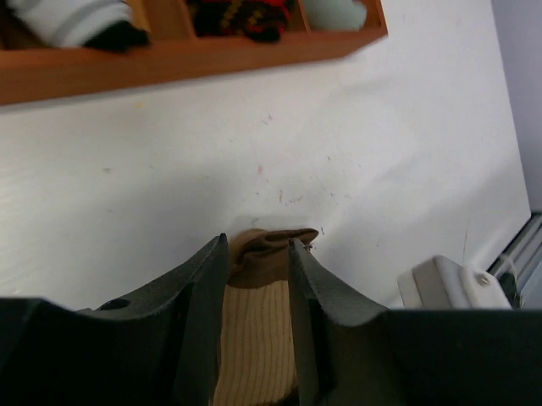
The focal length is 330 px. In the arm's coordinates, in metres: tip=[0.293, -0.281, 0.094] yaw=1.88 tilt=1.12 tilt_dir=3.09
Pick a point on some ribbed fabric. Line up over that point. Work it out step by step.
Ribbed fabric: pixel (258, 375)
Going straight down, the gripper lands at: (189, 242)
Offset right in the picture ≈ 0.051 m
Offset up in the picture ≈ -0.091 m
Picture right, in the arm's axes = (cos(yaw), sin(yaw)) = (cos(1.88), sin(1.88)) = (-0.304, 0.953)
Picture up, in the arm's axes = (-sin(yaw), cos(yaw)) = (-0.953, -0.304)
Move = offset right * picture right + offset up * picture up = 0.051 * (-0.304, 0.953) + (-0.091) * (-0.953, -0.304) = (0.071, 0.076) m
Target = tip + move = (0.293, -0.281) + (0.071, 0.076) = (0.364, -0.205) m
Distance to move = sqrt(0.071^2 + 0.076^2) = 0.104 m
Already lined up (within 0.02 m)? 0.104 >= 0.02, so no
